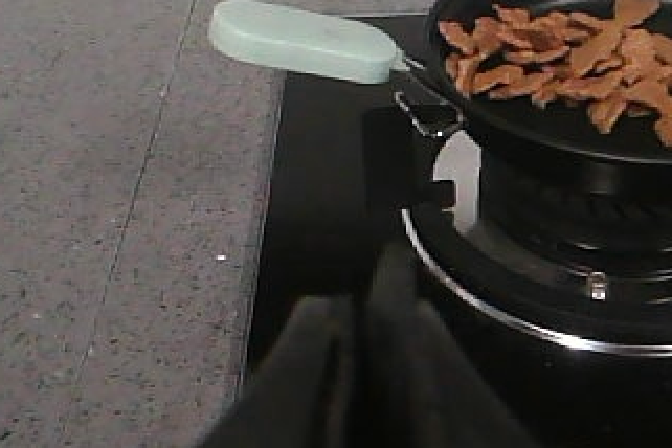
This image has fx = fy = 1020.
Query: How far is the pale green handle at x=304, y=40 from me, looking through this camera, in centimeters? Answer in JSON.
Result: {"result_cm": 34.2}
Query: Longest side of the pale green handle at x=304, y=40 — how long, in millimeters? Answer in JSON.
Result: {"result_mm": 67}
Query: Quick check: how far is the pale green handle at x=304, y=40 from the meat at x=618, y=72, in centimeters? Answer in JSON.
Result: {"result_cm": 12.2}
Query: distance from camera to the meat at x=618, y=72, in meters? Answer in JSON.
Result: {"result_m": 0.383}
